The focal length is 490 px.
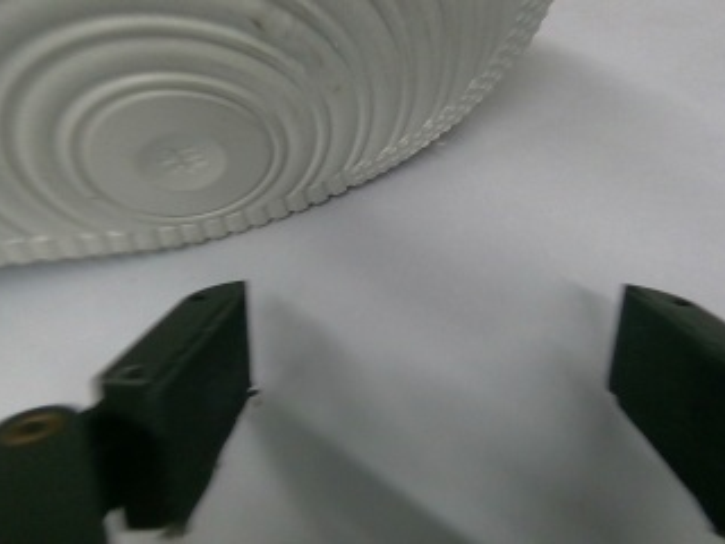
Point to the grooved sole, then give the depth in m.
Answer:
(175,125), 0.085 m

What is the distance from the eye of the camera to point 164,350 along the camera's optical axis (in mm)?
66

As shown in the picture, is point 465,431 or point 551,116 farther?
point 551,116

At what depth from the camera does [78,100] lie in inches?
2.98

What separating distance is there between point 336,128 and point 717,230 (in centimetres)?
10.2

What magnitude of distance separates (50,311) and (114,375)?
0.07 m

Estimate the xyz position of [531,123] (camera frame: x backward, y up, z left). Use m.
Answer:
(-0.141, 0.043, -0.049)

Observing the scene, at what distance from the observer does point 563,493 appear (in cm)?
9.9

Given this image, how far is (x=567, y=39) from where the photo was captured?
15.4 cm

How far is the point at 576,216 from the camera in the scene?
127 mm

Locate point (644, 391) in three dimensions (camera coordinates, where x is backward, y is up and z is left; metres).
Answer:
(-0.078, -0.019, -0.046)

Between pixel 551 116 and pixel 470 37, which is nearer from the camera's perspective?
pixel 470 37

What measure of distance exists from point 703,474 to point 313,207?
0.10m

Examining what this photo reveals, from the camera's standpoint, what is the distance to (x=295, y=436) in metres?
0.11

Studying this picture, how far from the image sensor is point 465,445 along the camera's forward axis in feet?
0.34

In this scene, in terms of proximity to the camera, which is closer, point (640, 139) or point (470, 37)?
point (470, 37)

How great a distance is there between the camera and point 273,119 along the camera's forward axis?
0.300 ft

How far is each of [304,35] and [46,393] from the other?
0.08m
